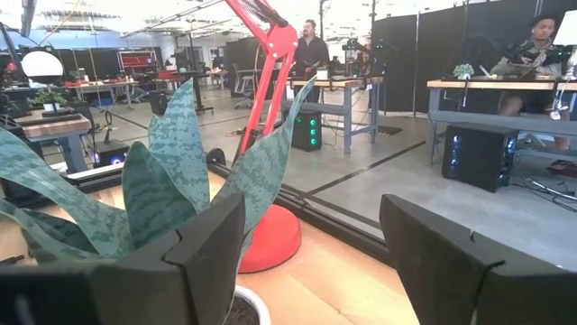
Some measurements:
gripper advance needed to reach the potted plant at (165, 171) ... 4 cm
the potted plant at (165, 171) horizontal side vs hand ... left
